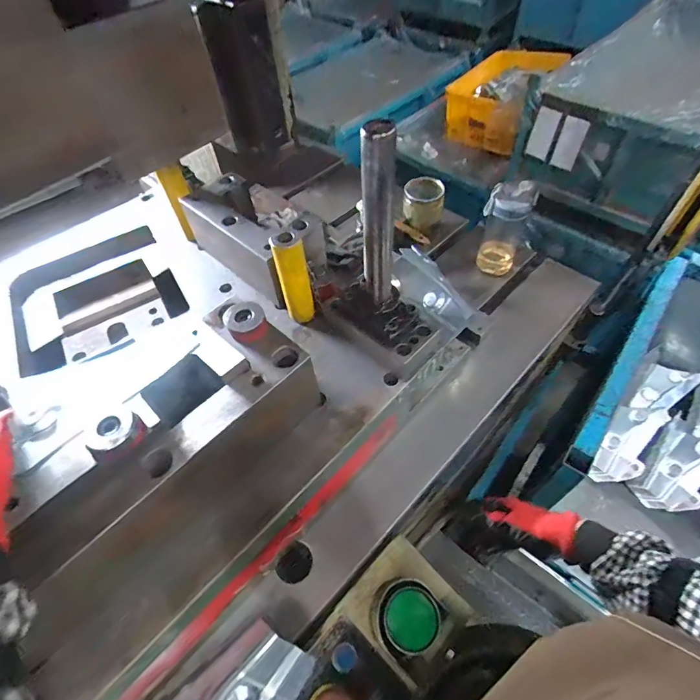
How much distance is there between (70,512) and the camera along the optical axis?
36.2cm

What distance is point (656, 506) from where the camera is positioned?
944 millimetres

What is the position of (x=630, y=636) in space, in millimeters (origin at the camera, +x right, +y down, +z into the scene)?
(166, 170, 244)

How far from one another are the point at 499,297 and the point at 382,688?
67.7 cm

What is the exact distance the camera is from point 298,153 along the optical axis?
112.3cm

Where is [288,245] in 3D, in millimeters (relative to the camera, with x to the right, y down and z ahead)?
(-77, -130, 512)

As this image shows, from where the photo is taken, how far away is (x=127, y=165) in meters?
0.264

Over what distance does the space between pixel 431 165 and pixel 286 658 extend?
208.4cm

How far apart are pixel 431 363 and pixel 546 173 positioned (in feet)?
4.818

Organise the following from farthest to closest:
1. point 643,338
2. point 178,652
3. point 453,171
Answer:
point 453,171, point 643,338, point 178,652

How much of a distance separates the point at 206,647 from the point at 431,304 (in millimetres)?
582

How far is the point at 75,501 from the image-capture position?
1.190ft

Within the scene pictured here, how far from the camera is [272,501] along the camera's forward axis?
1.603 feet

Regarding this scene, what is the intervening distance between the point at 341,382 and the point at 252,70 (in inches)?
15.06

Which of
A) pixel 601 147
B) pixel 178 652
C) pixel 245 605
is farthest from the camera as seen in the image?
pixel 601 147

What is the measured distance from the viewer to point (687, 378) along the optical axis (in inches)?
42.46

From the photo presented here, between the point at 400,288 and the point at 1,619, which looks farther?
the point at 400,288

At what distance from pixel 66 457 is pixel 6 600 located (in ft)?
0.501

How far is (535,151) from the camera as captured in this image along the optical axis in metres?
1.607

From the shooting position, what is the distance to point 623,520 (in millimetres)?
968

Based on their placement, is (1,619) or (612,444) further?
(612,444)

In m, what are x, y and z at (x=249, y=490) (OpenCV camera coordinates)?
(-0.118, 0.165, 0.481)

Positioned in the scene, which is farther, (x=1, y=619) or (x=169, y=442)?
(x=169, y=442)
